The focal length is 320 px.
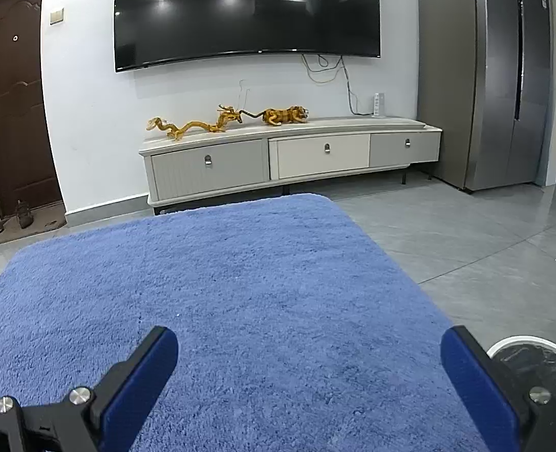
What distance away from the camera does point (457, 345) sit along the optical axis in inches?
3.28

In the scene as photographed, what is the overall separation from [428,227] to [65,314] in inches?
58.02

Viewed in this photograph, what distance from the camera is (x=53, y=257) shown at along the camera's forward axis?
400 mm

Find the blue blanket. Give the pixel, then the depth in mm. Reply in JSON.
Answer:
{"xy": [222, 326], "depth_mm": 274}

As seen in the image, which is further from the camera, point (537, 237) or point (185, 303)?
point (537, 237)

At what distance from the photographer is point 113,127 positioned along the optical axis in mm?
1507

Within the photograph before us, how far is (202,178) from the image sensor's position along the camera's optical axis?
1.513 metres

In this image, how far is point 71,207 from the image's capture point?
63.10 inches

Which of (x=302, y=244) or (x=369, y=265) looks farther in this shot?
(x=302, y=244)

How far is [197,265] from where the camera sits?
1.194ft

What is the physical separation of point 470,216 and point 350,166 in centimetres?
73.6

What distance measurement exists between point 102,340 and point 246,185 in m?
1.389

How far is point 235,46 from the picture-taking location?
1474 millimetres

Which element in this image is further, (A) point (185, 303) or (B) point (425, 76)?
(B) point (425, 76)

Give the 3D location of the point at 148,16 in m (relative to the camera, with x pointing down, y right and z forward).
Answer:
(-1.069, -0.694, 1.251)

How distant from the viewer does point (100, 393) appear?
64 mm

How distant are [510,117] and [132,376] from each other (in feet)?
7.486

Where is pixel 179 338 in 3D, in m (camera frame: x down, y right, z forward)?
(0.099, -0.090, 0.260)
